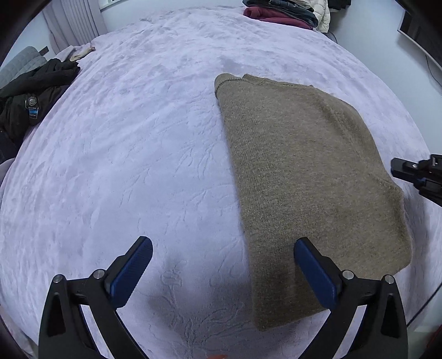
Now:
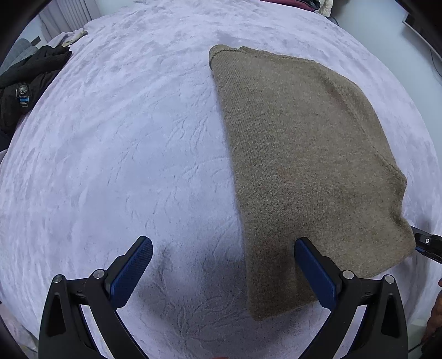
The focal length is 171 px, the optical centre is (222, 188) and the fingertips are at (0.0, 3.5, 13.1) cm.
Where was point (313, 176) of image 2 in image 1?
[310, 199]
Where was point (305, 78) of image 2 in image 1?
[304, 105]
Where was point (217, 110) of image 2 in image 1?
[222, 139]
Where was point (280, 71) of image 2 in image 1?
[281, 100]
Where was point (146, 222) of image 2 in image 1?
[157, 242]
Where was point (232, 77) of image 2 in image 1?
[237, 108]
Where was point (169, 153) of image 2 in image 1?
[178, 179]
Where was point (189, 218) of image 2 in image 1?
[197, 239]
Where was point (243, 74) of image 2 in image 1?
[247, 105]
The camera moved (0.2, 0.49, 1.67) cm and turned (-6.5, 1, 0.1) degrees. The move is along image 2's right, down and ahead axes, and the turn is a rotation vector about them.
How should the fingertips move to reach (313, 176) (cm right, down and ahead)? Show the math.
Match in image 1: (310, 199)
Lens distortion: too large to triangulate
Depth by eye ≈ 11.8 cm
Right of the camera ≈ 7.0 cm
Down from the camera ≈ -0.9 cm
From the fingertips = (right, down, depth) − fingertips = (7.0, -0.9, 11.8) − (0.0, 3.5, 13.1) = (7.0, -4.4, -1.3) cm
Would the fingertips close on that exact spot? no
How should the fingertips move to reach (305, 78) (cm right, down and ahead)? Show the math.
Match in image 1: (304, 105)
Lens distortion: too large to triangulate
Depth by eye ≈ 15.4 cm
Right of the camera ≈ 9.8 cm
Down from the camera ≈ -13.1 cm
From the fingertips = (right, down, depth) − fingertips = (9.8, -13.1, 15.4) − (0.0, 3.5, 13.1) = (9.8, -16.6, 2.3) cm
Would the fingertips close on that exact spot? no
